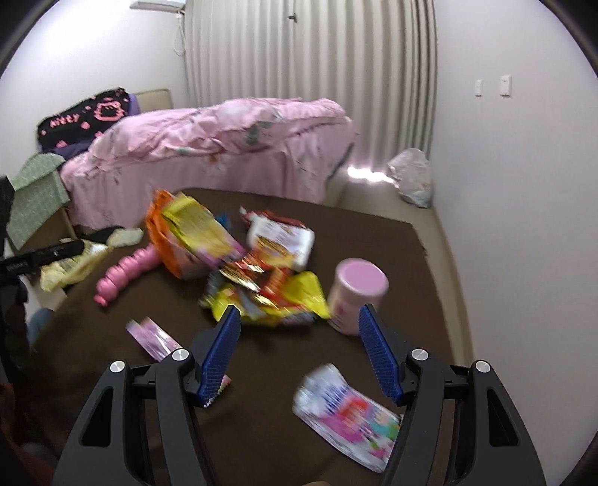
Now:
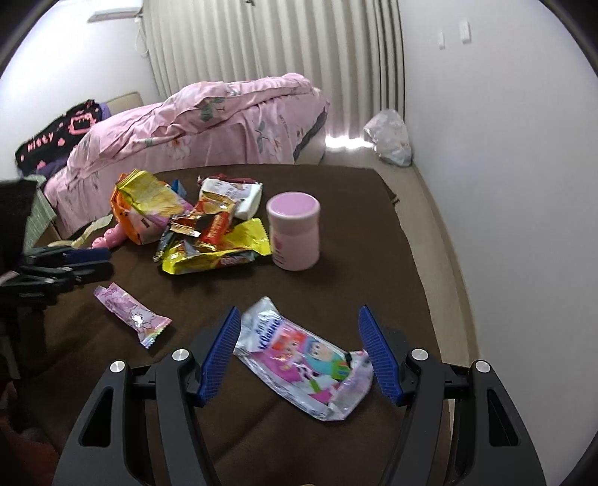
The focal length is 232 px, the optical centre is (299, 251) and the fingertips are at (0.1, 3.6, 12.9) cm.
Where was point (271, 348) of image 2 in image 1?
[337, 414]
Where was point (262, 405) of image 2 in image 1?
[322, 460]
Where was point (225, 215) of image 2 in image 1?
[286, 271]
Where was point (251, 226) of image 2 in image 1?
[305, 281]
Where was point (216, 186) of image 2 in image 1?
[268, 228]
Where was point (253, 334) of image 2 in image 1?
[319, 399]
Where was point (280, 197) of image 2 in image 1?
[350, 267]
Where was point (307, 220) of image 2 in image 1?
[375, 295]
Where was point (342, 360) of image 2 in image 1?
[396, 423]
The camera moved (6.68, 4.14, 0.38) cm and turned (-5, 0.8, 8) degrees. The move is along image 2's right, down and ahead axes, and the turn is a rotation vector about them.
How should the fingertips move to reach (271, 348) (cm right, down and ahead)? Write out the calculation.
Same point in image 1: (337, 414)
Lens distortion: too large to triangulate
Depth by eye ≈ 15.9 cm
Right of the camera ≈ -2.1 cm
Down from the camera ≈ 7.1 cm
Offset = (right, down, depth) - fingertips = (-2.1, 7.1, 15.9) - (0.1, 3.6, 12.9) = (-2.2, 3.5, 3.0) cm
If I closed now, would that point be between the fingertips? no
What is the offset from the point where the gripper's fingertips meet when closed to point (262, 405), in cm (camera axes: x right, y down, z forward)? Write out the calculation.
Same point in image 1: (322, 460)
Lens distortion: too large to triangulate
Depth by eye ≈ 13.8 cm
Right of the camera ≈ -2.7 cm
Down from the camera ≈ 11.1 cm
Offset = (right, down, depth) - fingertips = (-2.7, 11.1, 13.8) - (0.1, 3.6, 12.9) = (-2.8, 7.5, 0.9) cm
If I closed now, would that point be between the fingertips? no
